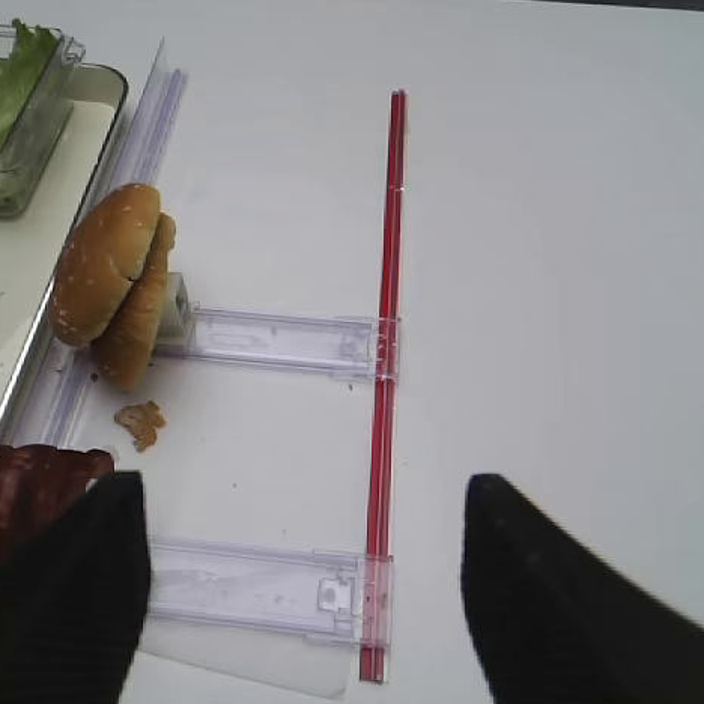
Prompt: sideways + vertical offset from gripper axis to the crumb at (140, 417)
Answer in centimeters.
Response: You'd move 8.3 cm left and 10.7 cm down.

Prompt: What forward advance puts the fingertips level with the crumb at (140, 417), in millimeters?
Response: 233 mm along the approach axis.

